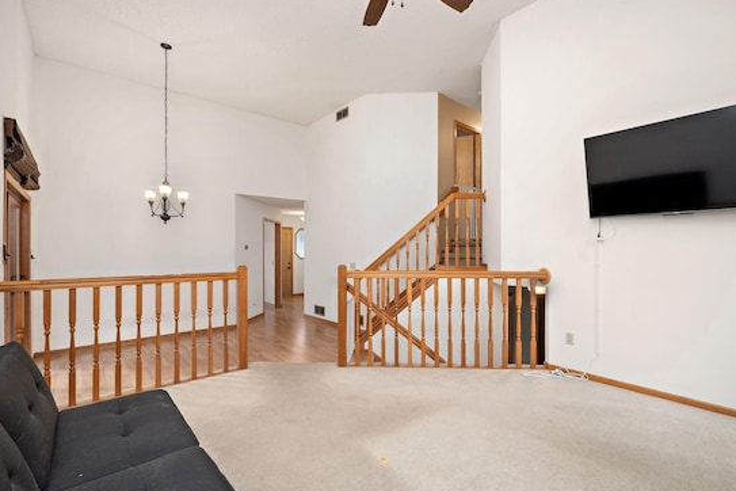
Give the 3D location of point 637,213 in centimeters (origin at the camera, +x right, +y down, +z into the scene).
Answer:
(209, -25, 280)

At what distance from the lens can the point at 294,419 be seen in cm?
245

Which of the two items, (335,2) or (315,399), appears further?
(335,2)

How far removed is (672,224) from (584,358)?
4.30ft

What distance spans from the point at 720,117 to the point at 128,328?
6691 millimetres

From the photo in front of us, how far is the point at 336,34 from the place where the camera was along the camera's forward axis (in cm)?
423

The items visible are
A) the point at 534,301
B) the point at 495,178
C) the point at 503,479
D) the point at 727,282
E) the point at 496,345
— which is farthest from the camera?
the point at 496,345

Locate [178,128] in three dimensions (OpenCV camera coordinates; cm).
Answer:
(-283, -176, 585)

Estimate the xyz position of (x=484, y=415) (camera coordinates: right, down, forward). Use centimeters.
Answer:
(77, 111, 243)

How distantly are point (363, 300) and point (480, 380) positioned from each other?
1503 millimetres

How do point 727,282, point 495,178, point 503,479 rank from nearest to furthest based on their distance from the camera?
1. point 503,479
2. point 727,282
3. point 495,178

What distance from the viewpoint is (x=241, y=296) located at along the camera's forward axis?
3459mm

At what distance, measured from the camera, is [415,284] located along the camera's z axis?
5.10 meters

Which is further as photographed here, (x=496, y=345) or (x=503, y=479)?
(x=496, y=345)

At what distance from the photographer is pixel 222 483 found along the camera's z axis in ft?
3.98

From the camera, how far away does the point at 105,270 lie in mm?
5226

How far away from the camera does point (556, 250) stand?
3.42 metres

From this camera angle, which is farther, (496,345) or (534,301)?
(496,345)

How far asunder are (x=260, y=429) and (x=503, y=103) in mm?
3683

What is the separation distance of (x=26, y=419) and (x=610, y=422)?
2950 mm

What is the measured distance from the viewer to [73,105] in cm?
504

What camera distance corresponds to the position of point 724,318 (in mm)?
2461

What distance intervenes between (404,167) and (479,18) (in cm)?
242
